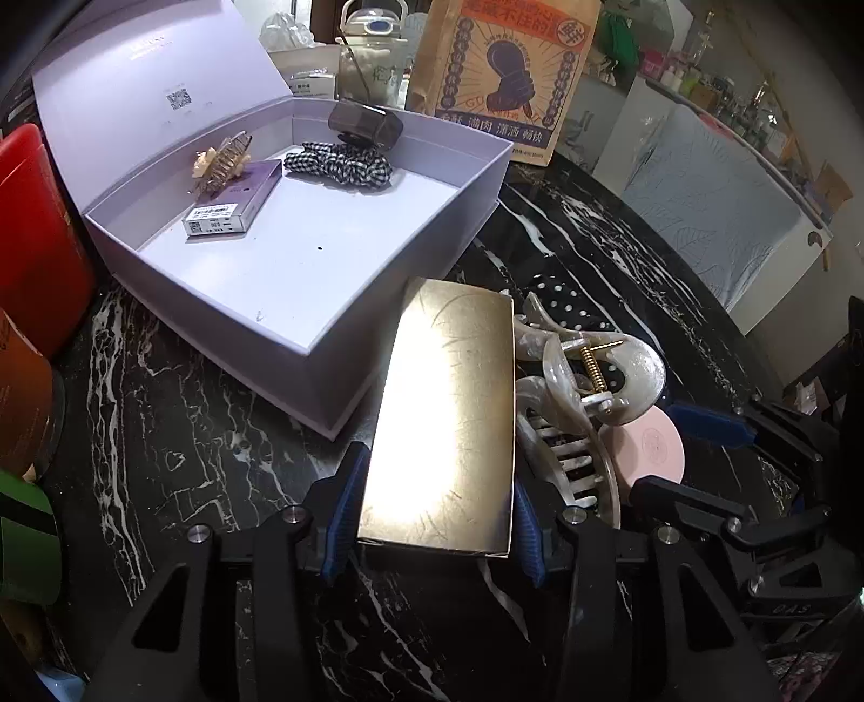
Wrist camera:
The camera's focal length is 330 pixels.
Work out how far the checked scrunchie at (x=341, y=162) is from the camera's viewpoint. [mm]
204
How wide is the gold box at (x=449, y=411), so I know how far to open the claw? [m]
0.043
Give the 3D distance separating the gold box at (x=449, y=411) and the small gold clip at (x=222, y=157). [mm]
236
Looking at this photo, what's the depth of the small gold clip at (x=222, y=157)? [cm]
16.8
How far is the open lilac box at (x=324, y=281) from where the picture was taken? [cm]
17.0
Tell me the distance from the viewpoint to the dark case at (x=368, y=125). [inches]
7.5
